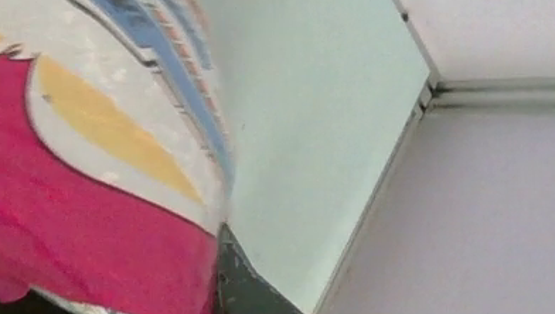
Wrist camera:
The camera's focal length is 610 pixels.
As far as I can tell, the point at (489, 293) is 24 in from the camera.
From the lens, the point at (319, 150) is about 24 in away.
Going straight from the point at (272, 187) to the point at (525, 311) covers 10 in.
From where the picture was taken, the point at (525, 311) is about 23 in away.
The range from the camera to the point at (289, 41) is 22 in.
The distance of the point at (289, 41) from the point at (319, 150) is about 4 in.
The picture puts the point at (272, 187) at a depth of 22 in.
